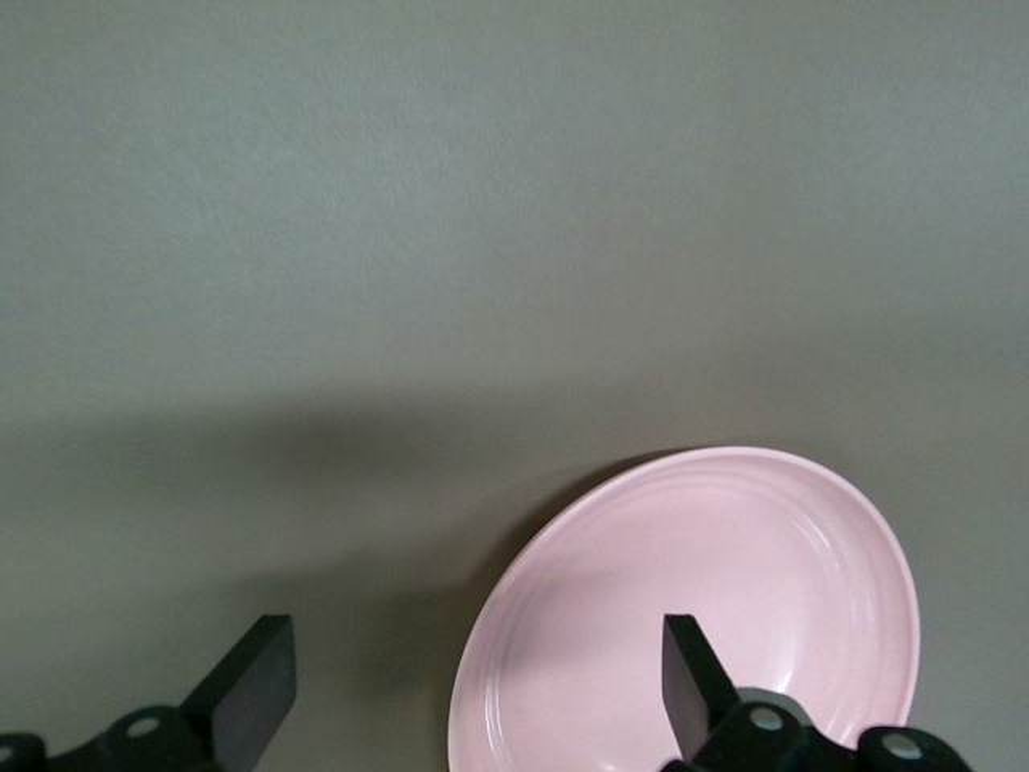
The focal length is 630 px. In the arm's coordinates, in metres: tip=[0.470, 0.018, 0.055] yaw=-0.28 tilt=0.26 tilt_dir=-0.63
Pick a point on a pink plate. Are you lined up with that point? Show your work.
Pink plate: pixel (751, 539)
Where the gripper would land: (448, 535)
Offset right in the picture ≈ 0.122 m
Offset up in the picture ≈ -0.014 m
Picture right, in the arm's axes = (cos(yaw), sin(yaw)) = (cos(-0.28), sin(-0.28)) = (0.961, -0.276)
Picture up, in the arm's axes = (-sin(yaw), cos(yaw)) = (0.276, 0.961)
Move = offset right × picture right + offset up × picture up = 0.122 × (0.961, -0.276) + (-0.014) × (0.276, 0.961) = (0.113, -0.047) m
Target = tip + move = (0.470, 0.018) + (0.113, -0.047) = (0.583, -0.029) m
Distance to move = √(0.113² + (-0.047)²) = 0.122 m
Lined up (within 0.02 m)? 0.122 ≥ 0.02, so no
